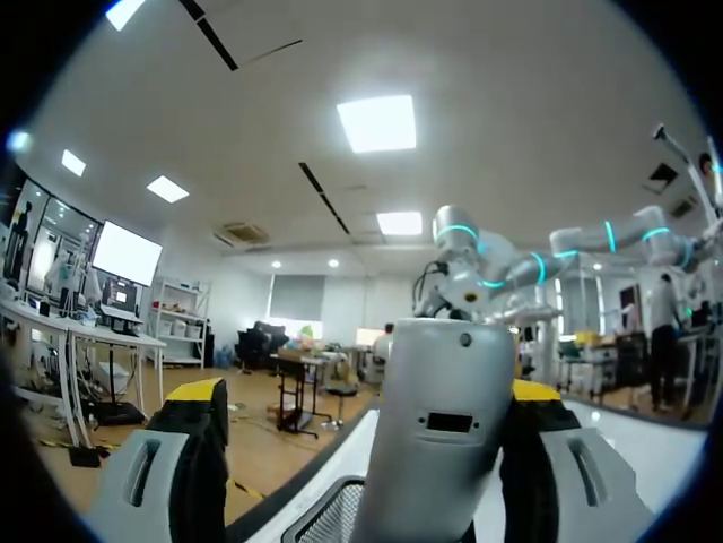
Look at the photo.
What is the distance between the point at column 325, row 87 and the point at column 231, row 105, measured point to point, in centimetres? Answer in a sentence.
The straight-line distance between the point at column 325, row 87 and the point at column 231, row 105 is 86.3 centimetres.
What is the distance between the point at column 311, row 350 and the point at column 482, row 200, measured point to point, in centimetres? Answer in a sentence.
The straight-line distance between the point at column 311, row 350 and the point at column 482, row 200 is 263.2 centimetres.
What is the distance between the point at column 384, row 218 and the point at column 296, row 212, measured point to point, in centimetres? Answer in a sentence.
The straight-line distance between the point at column 384, row 218 and the point at column 296, row 212 is 126.1 centimetres.
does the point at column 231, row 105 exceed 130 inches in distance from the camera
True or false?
False.
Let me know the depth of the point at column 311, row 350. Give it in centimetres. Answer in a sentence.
From where the picture was taken, the point at column 311, row 350 is about 210.3 centimetres away.
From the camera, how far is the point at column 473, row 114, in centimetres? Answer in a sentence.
The range from the camera to the point at column 473, row 114 is 149.5 centimetres.
